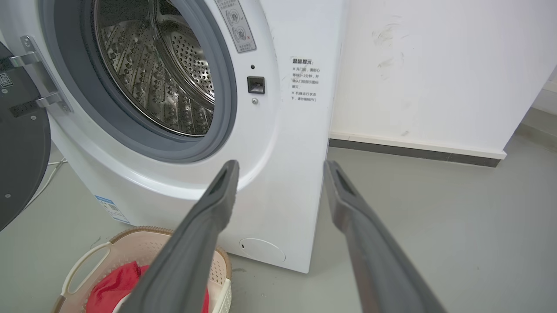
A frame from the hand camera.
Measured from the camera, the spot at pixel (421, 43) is 66.2cm away.
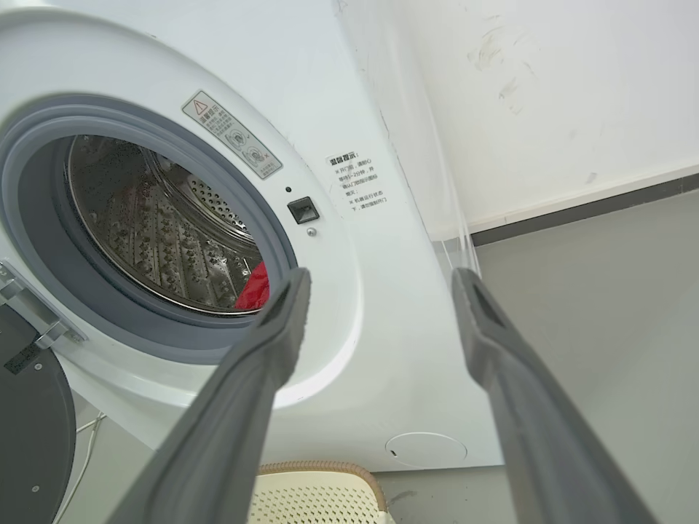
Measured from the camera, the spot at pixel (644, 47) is 62.6cm away.
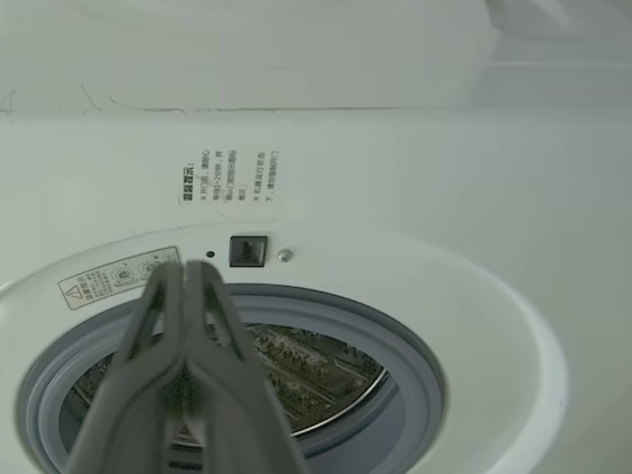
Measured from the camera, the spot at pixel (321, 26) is 36.5cm away.
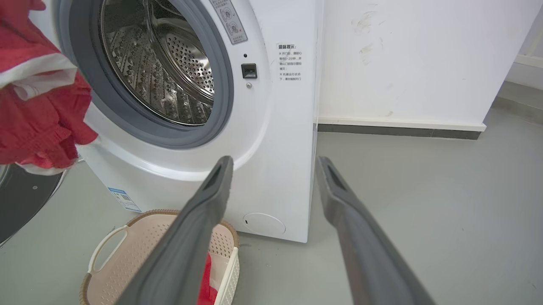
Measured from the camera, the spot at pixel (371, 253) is 6.3cm away.
